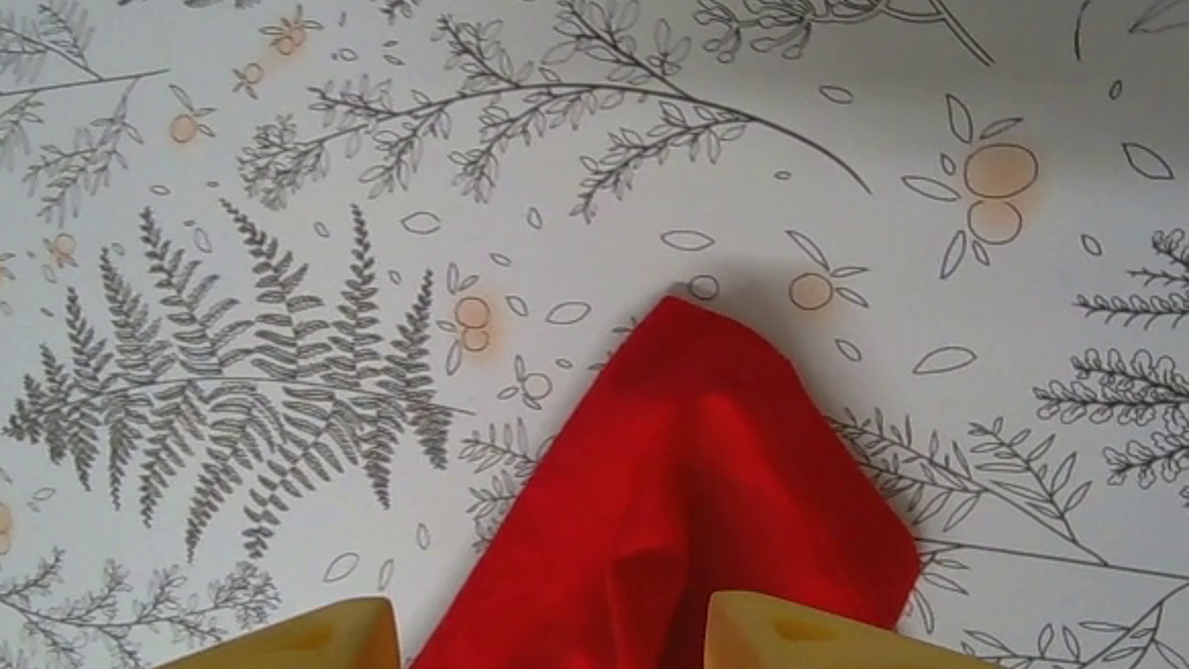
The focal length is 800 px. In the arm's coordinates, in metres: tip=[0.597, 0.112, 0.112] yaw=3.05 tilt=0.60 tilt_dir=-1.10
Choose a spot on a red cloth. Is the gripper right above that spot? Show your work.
Red cloth: pixel (696, 480)
Where the gripper would land: (675, 517)
Error right in the image ≈ 0.004 m
Error up in the image ≈ 0.007 m
Image right, in the arm's axes = (cos(yaw), sin(yaw)) = (cos(3.05), sin(3.05)) = (-0.996, 0.091)
Image up, in the arm's axes = (-sin(yaw), cos(yaw)) = (-0.091, -0.996)
Move = error right * image right + error up * image up = 0.004 * (-0.996, 0.091) + 0.007 * (-0.091, -0.996) = (-0.005, -0.007) m
Goal = tip + move = (0.597, 0.112) + (-0.005, -0.007) = (0.592, 0.105) m
Length of the move = sqrt((-0.005)^2 + (-0.007)^2) = 0.009 m
Lined up (within 0.02 m)? 0.009 < 0.02, so yes
